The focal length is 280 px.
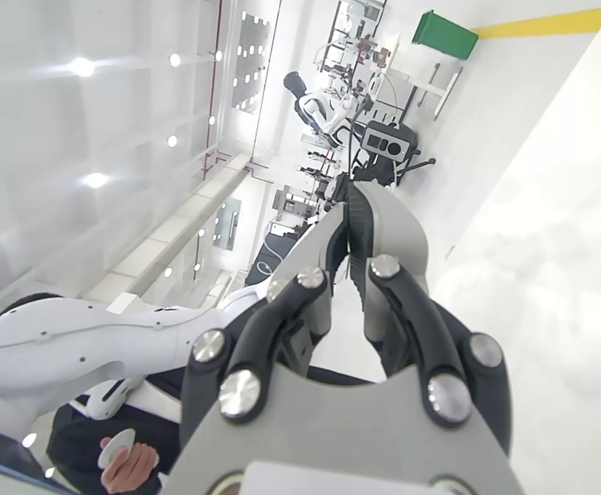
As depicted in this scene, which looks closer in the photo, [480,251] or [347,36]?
[480,251]

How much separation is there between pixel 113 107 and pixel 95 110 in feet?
0.88

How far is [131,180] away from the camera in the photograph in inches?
202.52

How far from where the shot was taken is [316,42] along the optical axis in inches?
234.67

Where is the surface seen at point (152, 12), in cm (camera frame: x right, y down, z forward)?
(-236.2, -381.7, 431.3)

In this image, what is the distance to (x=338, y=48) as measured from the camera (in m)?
5.75

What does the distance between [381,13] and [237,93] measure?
393.5 cm

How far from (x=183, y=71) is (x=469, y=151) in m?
5.68

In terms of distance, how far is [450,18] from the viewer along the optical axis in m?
2.35

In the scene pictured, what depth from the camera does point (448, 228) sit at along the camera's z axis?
5.451 feet

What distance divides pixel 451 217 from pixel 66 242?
5.14 metres

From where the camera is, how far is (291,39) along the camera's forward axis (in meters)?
6.01

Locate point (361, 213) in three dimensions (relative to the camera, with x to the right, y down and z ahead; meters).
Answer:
(0.024, -0.014, 0.105)

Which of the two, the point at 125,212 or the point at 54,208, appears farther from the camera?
the point at 125,212

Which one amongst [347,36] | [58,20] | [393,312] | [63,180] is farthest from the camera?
[347,36]

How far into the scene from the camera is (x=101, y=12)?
3.73 meters

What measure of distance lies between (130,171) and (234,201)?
2.40 meters

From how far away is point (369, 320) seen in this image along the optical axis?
0.307ft

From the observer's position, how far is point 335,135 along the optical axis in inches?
109.87

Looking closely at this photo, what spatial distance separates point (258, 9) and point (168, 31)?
257.5 centimetres

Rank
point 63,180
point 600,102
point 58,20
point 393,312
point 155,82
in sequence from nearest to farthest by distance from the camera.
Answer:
point 393,312 < point 600,102 < point 58,20 < point 63,180 < point 155,82

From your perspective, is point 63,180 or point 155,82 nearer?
point 63,180

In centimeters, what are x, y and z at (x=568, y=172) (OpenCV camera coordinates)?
(32.3, -8.7, 27.2)
